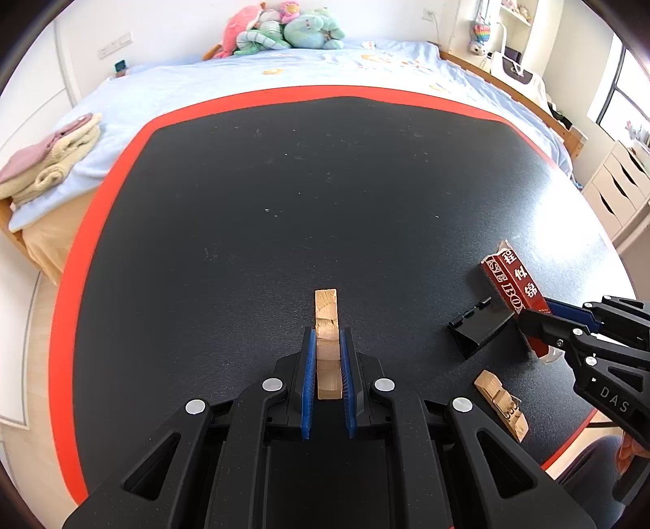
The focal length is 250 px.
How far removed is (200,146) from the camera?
21.8 centimetres

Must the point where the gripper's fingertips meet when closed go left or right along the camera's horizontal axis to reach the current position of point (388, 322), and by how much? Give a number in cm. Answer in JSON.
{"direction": "right", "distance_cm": 3.4}

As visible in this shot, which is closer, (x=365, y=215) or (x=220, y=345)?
(x=220, y=345)

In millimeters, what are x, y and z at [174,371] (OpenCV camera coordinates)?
(-85, 53, 112)

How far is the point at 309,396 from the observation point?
78 millimetres

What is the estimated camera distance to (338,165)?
0.203 m

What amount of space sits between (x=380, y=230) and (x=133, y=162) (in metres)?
0.294

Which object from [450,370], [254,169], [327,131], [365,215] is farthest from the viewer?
[327,131]

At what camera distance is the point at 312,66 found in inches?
23.30

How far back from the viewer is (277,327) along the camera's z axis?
0.130 metres

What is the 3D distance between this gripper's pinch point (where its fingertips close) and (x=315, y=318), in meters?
0.014

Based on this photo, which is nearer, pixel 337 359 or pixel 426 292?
pixel 337 359

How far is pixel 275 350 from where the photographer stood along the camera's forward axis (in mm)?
124

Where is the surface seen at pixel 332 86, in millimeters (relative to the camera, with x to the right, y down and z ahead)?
(6, -304, 320)

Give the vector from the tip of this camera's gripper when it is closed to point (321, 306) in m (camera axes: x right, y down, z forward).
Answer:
(-0.003, -0.018, 0.004)

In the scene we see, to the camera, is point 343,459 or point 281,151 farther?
point 281,151

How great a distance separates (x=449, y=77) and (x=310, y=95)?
955 millimetres

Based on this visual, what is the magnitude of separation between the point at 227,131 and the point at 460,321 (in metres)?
0.288

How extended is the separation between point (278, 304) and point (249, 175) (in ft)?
0.390

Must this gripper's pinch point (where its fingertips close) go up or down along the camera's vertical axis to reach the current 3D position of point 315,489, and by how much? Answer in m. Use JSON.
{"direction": "down", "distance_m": 0.068}

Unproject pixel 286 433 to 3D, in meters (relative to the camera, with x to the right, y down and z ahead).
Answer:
(-0.013, 0.049, 0.066)

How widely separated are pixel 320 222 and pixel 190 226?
96 mm

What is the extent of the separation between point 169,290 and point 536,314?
0.235 meters

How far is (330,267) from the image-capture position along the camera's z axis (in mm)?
150

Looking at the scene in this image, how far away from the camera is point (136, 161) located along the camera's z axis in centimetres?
21.0

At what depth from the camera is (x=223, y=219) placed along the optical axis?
0.166 meters

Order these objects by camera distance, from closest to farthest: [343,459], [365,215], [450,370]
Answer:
[343,459] < [450,370] < [365,215]
